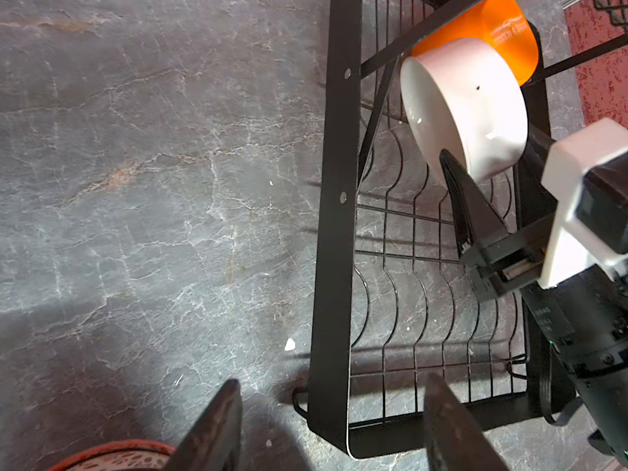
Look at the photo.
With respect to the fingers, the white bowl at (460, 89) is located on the right.
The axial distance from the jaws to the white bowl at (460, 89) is 0.180 meters.
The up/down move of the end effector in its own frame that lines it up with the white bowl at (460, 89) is 0.035 meters up.
